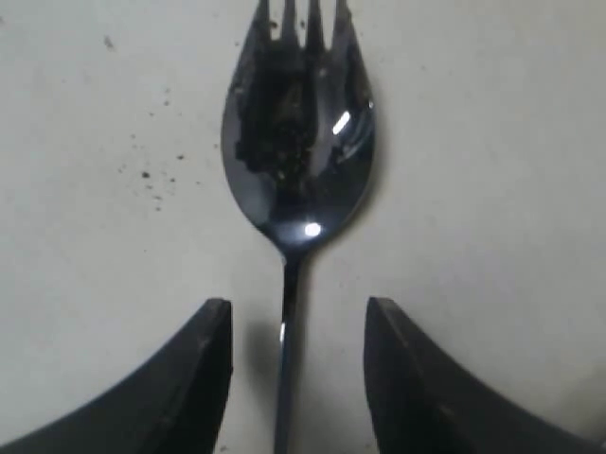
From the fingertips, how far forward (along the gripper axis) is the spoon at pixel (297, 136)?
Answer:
1.2 centimeters.
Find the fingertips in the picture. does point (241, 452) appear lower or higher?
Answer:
Lower.
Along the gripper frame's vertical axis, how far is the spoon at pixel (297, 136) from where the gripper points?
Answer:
Up: 4.8 centimeters.
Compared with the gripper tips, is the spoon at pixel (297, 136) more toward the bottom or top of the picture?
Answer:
Top.
